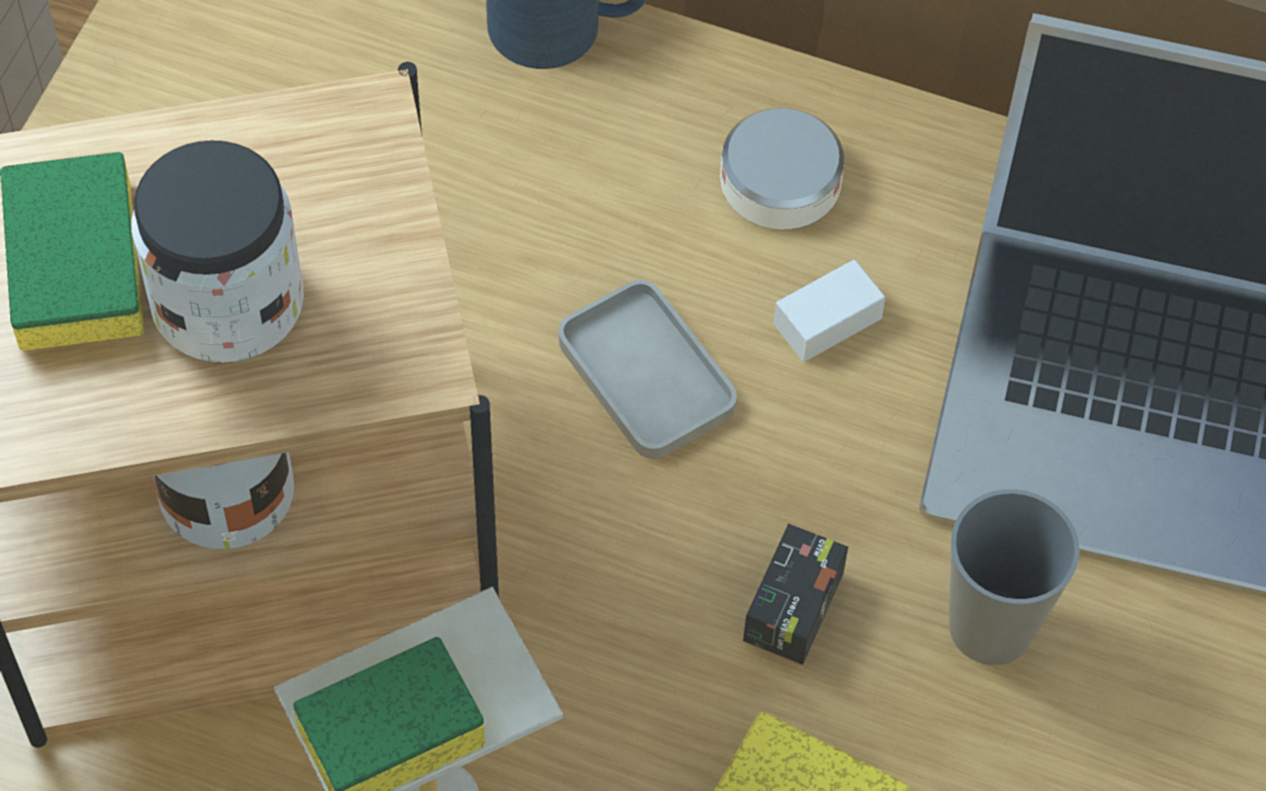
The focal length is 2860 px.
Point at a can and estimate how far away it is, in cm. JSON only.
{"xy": [781, 168], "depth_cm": 197.4}
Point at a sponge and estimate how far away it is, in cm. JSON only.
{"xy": [391, 721], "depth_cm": 158.1}
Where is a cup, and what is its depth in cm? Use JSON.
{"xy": [1007, 564], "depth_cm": 182.3}
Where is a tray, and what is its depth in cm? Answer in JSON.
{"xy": [647, 369], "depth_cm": 192.8}
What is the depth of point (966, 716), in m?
1.809
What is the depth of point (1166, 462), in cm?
189.0
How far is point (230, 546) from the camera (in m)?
1.660
